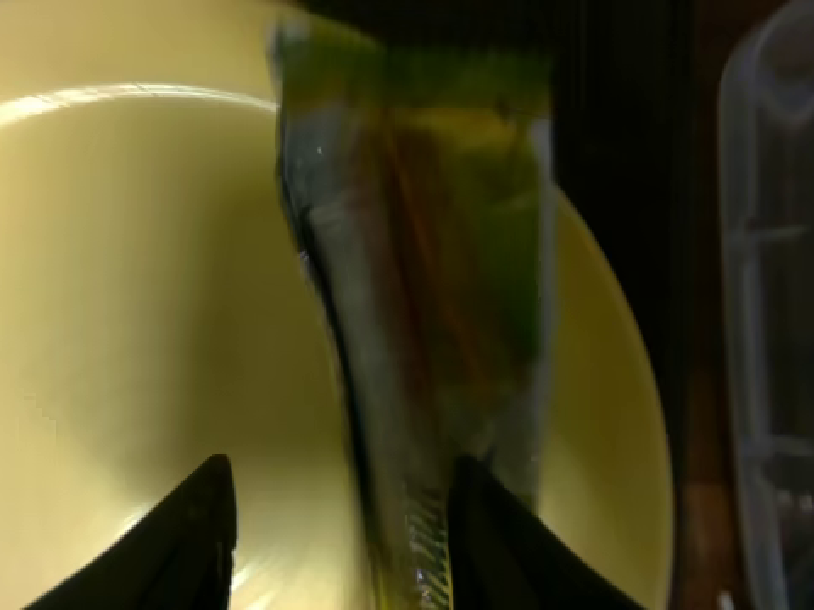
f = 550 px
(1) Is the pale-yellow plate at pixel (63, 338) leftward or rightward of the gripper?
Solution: Left, judging by the image.
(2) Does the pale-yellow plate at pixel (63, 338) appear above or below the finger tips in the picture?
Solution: In the picture, the pale-yellow plate at pixel (63, 338) is above the finger tips.
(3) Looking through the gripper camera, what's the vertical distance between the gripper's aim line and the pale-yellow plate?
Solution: Just 1.6 cm up.
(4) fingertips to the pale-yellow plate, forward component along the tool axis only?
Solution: Roughly 3.0 cm ahead of the tips.
